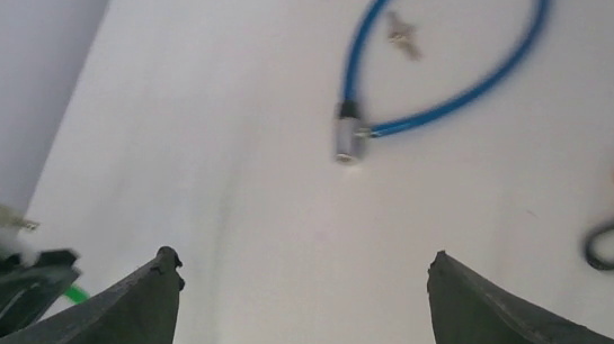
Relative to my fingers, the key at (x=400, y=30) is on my right.
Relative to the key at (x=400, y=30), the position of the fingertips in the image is lower.
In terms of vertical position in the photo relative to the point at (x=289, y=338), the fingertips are further up.
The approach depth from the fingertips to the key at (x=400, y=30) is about 36 centimeters.
